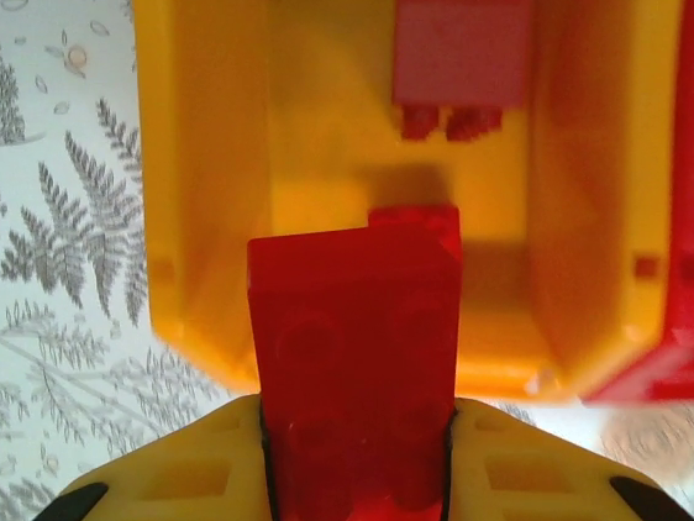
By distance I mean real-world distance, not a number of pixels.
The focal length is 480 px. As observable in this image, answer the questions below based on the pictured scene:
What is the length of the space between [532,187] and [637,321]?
0.076 meters

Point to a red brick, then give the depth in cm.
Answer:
[357,338], 7.0 cm

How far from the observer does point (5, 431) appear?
222 mm

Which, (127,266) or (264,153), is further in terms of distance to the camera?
(127,266)

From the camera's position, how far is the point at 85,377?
0.213m

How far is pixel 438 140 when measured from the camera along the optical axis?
17.8 centimetres

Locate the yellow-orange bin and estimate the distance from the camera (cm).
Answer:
(198, 201), 12.5 cm

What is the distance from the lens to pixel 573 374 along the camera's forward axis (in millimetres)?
137

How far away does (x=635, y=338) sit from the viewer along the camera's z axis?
0.362 feet

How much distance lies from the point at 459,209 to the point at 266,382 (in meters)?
0.128

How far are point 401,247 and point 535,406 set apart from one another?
15.3 cm

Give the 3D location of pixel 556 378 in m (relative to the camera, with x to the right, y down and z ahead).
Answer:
(0.063, 0.035, 0.145)

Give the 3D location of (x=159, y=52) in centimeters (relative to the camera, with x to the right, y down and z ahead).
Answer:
(-4.3, -4.7, 10.8)

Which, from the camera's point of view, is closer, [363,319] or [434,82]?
[363,319]

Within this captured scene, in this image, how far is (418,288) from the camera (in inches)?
2.68

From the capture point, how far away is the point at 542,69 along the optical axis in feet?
0.523

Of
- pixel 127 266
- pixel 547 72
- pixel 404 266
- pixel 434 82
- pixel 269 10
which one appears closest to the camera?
pixel 404 266

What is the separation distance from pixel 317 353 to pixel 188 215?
0.066 meters

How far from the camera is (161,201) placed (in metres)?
0.115
